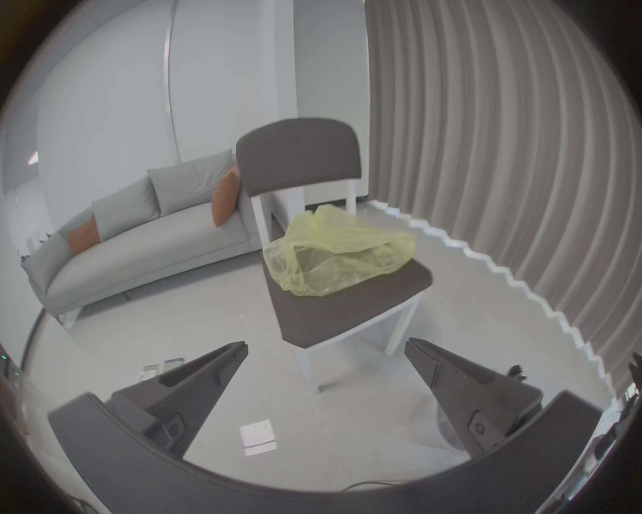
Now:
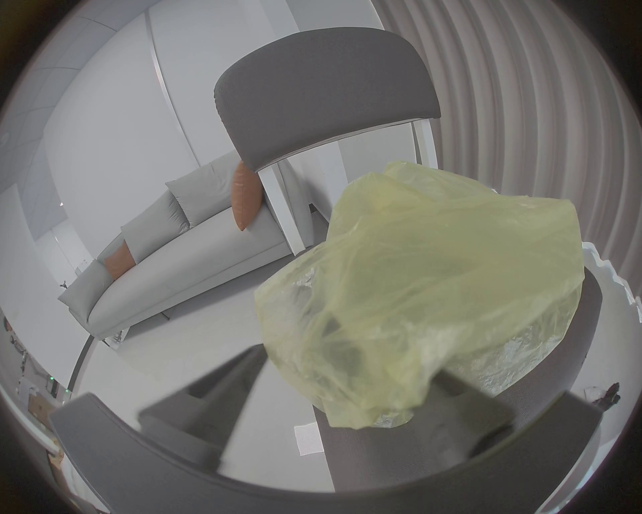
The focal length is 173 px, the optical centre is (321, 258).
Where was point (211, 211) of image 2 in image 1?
[184, 204]
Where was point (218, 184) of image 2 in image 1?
[195, 181]
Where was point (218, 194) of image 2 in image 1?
[194, 190]
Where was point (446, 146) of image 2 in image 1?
[393, 181]
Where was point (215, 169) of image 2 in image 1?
[196, 167]
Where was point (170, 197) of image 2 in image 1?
[148, 183]
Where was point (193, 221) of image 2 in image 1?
[165, 210]
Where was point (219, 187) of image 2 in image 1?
[196, 184]
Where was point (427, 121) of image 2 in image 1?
[354, 180]
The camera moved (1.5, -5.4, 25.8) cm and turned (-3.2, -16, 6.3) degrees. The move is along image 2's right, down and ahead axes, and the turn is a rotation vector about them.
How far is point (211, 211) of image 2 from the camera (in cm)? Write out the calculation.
In image 1: (184, 204)
Lens distortion: too large to triangulate
Depth ≈ 111.3 cm
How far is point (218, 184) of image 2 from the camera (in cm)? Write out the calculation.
In image 1: (195, 181)
Lens distortion: too large to triangulate
Depth ≈ 104.6 cm
